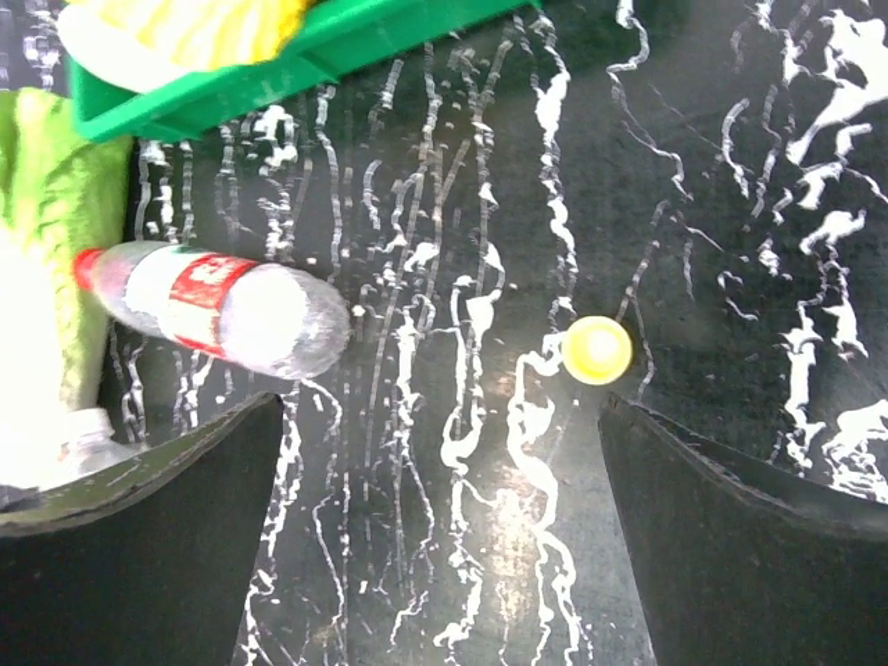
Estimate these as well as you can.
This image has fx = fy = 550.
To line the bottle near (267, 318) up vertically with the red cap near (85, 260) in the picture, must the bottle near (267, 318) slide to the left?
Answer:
Yes
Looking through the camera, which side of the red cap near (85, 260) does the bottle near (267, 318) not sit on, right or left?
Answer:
Left
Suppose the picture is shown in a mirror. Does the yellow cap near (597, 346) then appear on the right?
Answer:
No
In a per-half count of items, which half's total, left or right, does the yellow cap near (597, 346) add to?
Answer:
Right
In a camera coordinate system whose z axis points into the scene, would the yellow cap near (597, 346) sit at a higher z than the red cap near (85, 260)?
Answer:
No
